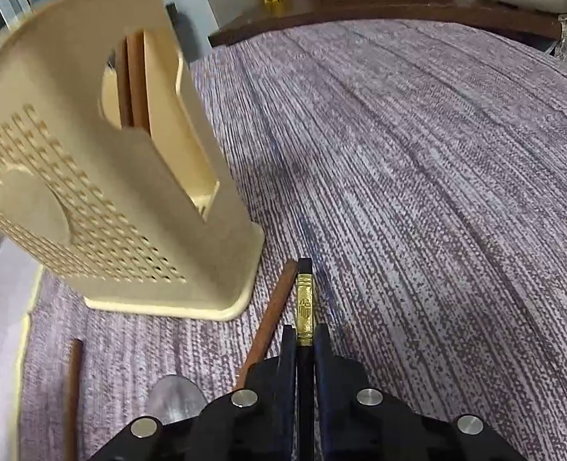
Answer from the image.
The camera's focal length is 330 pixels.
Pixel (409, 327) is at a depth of 0.13 meters.
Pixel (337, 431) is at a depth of 0.07 meters.
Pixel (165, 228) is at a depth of 0.11 meters.
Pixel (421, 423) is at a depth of 0.06 meters.
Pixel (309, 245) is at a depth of 0.18 meters.
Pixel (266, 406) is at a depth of 0.08 meters.
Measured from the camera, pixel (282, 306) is 0.16 meters away.
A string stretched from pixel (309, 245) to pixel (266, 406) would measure 0.11 meters.
